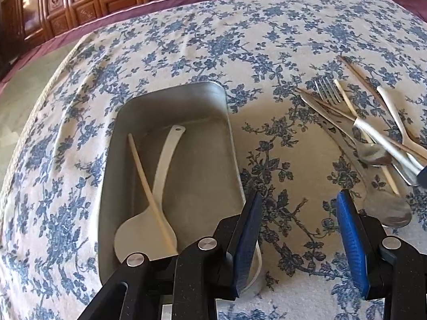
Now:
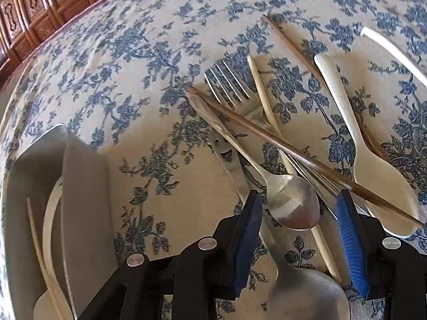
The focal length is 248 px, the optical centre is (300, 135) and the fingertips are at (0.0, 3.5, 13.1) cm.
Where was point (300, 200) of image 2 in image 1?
[381, 153]
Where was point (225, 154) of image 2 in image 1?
[330, 129]
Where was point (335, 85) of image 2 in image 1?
[390, 104]
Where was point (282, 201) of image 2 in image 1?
[371, 153]
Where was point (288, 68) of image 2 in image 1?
[360, 91]
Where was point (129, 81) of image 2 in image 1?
[237, 74]
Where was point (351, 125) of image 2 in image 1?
[400, 126]
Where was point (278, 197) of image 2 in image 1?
[368, 151]
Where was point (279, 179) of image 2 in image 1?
[365, 145]
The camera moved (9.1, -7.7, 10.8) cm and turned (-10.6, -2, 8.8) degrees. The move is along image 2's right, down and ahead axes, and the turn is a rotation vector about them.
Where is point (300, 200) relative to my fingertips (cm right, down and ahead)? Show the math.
Match in image 1: (381, 153)
Lens distortion: small
With the camera's turn undone = (381, 153) rotated by (10.6, 2, -8.8) degrees = (390, 93)
Parallax in y = 93 - 200 = -107 px
Pixels from centre = 93 - 135 = -42 px
Depth = (focal length * move down - pixels from centre * move ahead) / parallax = (248 * (-7.7) - (-42) * 10.8) / (-107) = (-1909.6 - (-453.6)) / (-107) = -1456 / (-107) = 13.6 cm
Right of the camera = (x - centre x) * depth / focal length = (300 - 300) * 13.6 / 248 = 0.0 cm
Down from the camera = (y - centre y) * depth / focal length = (200 - 135) * 13.6 / 248 = 3.6 cm
Offset = (right, down, depth) - fingertips = (0.0, 3.6, 13.6) - (0.0, 3.5, 13.1) = (0.0, 0.1, 0.5) cm
Between the fingers? yes
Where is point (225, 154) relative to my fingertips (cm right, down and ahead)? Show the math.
Match in image 1: (330, 129)
Lens distortion: small
With the camera's turn undone = (330, 129) rotated by (10.6, 2, -8.8) degrees = (335, 77)
Parallax in x = 335 - 225 = 110 px
Pixels from centre = 335 - 300 = 35 px
Depth = (focal length * move right - pixels from centre * move ahead) / parallax = (248 * 9.1 - 35 * 10.8) / 110 = (2256.8 - 378) / 110 = 1878.8 / 110 = 17.1 cm
Right of the camera ≈ -5.4 cm
Down from the camera ≈ 1.4 cm
Offset = (right, down, depth) - fingertips = (-5.4, 1.4, 17.1) - (0.0, 3.5, 13.1) = (-5.4, -2.1, 4.0) cm
Between the fingers? no
